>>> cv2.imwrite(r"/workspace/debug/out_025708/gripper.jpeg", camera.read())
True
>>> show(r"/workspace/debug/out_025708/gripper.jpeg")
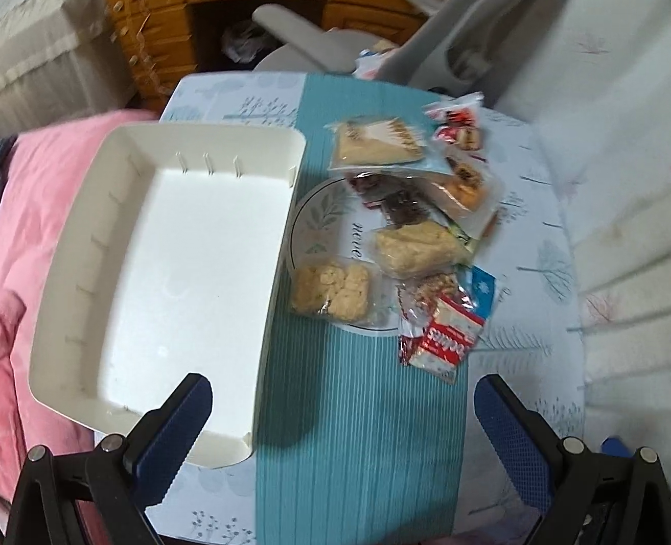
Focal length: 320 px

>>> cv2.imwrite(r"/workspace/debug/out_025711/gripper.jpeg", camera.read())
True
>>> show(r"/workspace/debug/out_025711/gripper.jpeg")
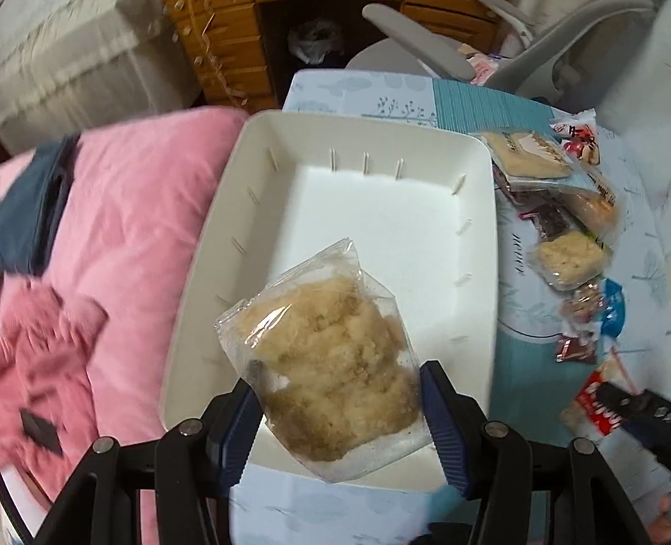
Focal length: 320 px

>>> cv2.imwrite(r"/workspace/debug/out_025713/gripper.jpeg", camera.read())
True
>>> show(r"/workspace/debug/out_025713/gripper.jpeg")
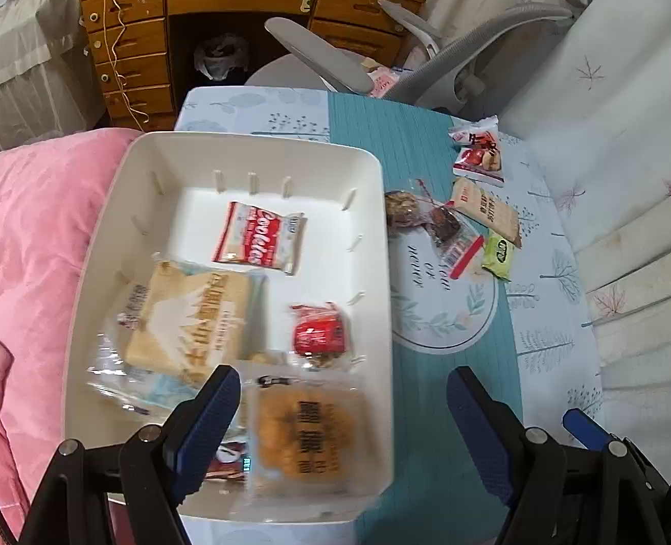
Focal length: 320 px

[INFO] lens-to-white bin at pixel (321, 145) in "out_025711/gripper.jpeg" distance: 33.0 cm.
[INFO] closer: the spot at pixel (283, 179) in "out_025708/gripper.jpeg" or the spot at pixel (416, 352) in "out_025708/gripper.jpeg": The spot at pixel (416, 352) in "out_025708/gripper.jpeg".
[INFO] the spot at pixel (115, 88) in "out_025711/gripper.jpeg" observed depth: 94.6 cm.
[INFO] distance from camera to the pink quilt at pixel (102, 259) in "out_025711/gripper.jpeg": 49.7 cm.
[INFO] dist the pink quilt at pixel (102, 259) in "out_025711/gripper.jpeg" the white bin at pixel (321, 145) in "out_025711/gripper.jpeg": 48.3 cm.
